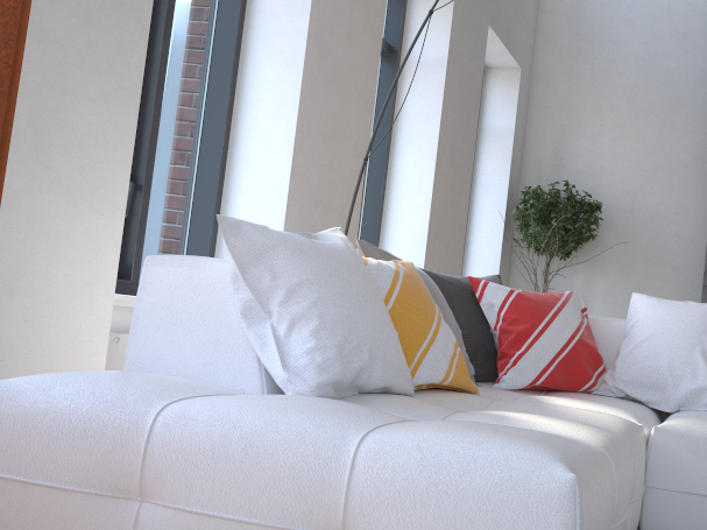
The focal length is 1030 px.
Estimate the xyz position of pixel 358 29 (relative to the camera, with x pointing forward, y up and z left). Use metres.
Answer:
(5.50, 1.25, -0.03)

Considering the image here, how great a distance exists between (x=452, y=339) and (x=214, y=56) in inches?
99.8

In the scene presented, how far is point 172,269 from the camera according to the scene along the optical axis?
258 centimetres

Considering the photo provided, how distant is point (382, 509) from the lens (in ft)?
5.89

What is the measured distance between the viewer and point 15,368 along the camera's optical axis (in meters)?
3.18

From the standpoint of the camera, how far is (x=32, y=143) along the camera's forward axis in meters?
3.15

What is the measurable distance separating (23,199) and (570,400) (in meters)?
1.76

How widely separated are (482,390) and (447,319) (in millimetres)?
257

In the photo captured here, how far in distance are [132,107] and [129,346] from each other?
1.27 meters

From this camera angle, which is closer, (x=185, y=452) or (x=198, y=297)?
(x=185, y=452)

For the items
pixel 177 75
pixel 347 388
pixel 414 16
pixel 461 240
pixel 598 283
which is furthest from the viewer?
pixel 598 283

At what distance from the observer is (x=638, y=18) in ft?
30.7

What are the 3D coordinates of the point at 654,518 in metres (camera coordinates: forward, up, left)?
(2.92, -0.73, -0.86)

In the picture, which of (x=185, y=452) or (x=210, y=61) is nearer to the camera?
(x=185, y=452)

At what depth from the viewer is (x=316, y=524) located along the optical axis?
1844 mm

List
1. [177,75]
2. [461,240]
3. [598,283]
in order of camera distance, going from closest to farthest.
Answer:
[177,75] < [461,240] < [598,283]

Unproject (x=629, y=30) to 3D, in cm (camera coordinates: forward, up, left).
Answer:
(938, 216, -254)

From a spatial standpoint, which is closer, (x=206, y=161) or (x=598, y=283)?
(x=206, y=161)

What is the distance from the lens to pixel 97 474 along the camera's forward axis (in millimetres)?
1998

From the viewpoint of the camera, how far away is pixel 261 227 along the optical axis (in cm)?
249

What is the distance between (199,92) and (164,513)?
10.8ft

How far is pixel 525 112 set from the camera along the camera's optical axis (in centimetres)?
960

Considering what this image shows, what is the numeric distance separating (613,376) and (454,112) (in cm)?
401
